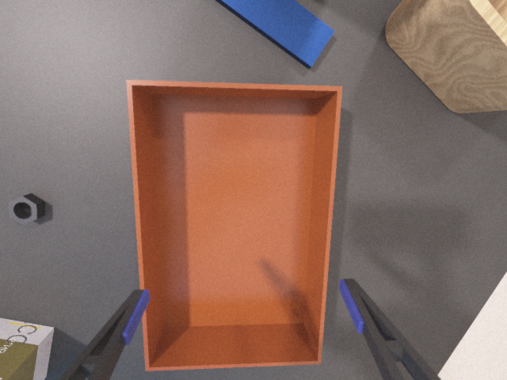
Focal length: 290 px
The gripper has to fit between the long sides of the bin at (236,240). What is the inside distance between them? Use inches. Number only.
4.0

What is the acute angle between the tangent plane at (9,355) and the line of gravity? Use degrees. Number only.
0

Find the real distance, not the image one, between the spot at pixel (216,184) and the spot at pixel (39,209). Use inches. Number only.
4.4

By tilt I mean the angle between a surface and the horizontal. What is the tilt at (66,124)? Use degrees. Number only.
0

